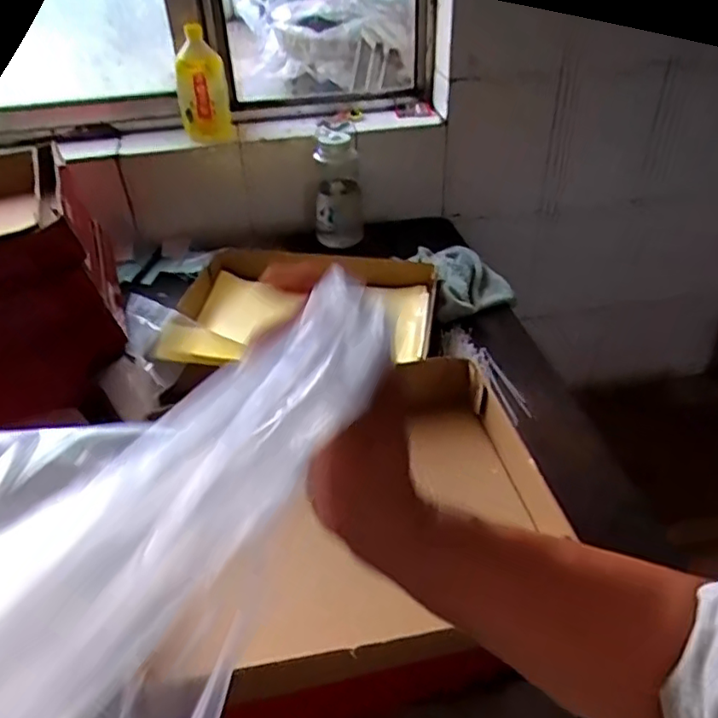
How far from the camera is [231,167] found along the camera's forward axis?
1400 millimetres

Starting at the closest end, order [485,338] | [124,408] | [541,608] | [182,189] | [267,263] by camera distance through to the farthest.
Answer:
[541,608]
[124,408]
[485,338]
[267,263]
[182,189]

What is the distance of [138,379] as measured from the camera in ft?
3.295

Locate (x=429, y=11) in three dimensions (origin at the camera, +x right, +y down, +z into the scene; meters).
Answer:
(0.170, -0.840, 1.519)

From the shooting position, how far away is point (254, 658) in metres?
0.542

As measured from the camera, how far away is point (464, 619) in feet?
1.082

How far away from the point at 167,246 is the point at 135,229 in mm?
91

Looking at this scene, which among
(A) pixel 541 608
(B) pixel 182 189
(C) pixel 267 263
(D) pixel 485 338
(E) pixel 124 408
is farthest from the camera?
(B) pixel 182 189

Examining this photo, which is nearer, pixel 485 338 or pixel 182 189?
pixel 485 338

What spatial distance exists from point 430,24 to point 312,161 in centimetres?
49.3

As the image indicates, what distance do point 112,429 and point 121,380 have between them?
825mm

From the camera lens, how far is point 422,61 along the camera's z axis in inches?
62.47

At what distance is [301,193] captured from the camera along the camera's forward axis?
1.421 meters

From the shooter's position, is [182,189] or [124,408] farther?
[182,189]

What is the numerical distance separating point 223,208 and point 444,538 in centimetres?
128.5

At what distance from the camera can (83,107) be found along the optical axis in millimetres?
1411

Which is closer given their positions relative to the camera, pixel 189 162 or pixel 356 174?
pixel 189 162

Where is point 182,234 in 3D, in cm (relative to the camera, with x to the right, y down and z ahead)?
(-42.2, -29.8, 149.8)

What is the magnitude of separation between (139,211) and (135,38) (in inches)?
14.13

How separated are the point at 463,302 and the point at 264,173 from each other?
1.862ft

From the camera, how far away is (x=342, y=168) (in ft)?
4.575

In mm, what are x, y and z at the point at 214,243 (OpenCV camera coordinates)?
(-352, -282, 1530)

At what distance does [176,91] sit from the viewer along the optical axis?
1.357 metres
